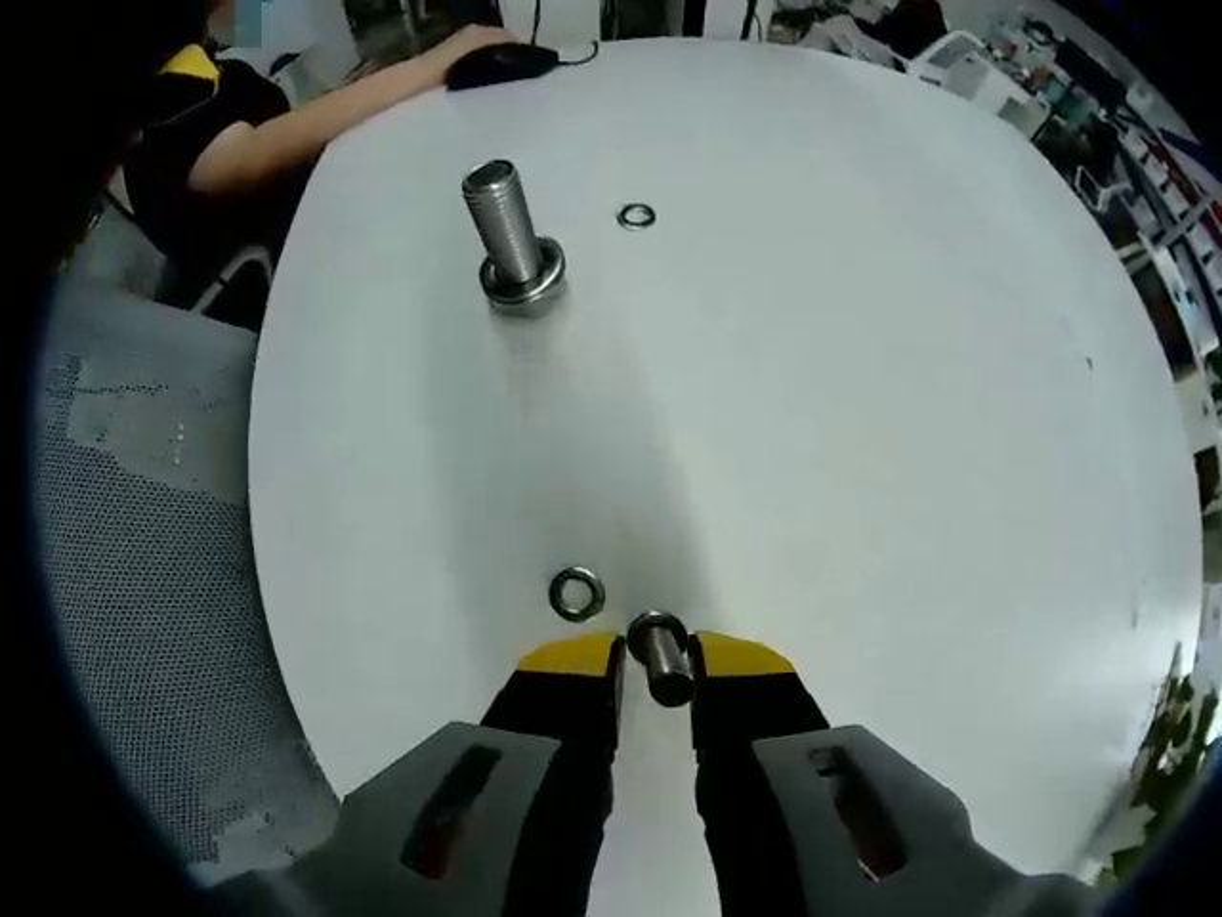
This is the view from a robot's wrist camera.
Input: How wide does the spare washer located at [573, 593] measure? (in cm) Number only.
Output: 2.0
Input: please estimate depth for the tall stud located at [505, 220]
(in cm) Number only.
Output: 11.2
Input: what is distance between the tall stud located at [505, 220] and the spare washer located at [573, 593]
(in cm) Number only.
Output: 13.0
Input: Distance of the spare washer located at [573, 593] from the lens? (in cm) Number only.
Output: 13.4
